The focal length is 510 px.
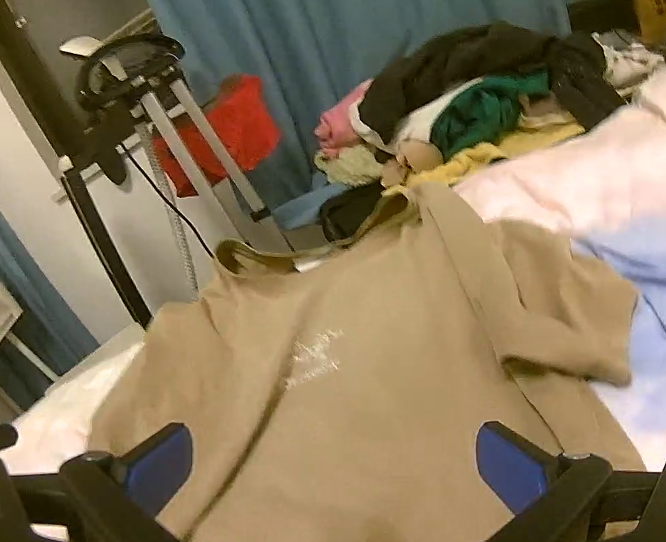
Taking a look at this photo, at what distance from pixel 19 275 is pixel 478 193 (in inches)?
63.91

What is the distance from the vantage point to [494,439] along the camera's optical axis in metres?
0.117

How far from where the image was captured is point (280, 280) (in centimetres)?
53.1

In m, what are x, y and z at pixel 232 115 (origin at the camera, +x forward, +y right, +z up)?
(1.093, -0.225, 0.352)

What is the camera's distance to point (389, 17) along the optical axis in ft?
4.293

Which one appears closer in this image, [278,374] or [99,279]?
[278,374]

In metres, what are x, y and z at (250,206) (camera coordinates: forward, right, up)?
(1.210, -0.199, 0.158)

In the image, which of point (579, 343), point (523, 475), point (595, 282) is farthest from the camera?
point (595, 282)

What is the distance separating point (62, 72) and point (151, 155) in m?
0.850

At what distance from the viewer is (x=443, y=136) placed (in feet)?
3.414

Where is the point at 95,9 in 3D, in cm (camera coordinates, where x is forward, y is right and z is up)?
(141.6, -79.8, 90.3)

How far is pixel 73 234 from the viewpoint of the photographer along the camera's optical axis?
1.616m

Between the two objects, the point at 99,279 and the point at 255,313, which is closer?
the point at 255,313

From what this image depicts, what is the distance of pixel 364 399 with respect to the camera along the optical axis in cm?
34.3

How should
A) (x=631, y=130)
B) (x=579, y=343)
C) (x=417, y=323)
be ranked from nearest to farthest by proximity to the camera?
(x=579, y=343) < (x=417, y=323) < (x=631, y=130)

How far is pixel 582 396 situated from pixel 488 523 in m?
0.092

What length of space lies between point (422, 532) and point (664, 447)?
0.140m

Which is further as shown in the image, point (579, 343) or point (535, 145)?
point (535, 145)

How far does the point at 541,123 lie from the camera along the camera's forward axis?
1.013 metres

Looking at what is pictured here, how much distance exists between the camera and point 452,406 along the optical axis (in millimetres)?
307

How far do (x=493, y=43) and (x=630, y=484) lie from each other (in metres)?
1.094

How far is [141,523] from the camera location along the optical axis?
0.215ft

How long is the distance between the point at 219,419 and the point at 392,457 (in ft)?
0.520
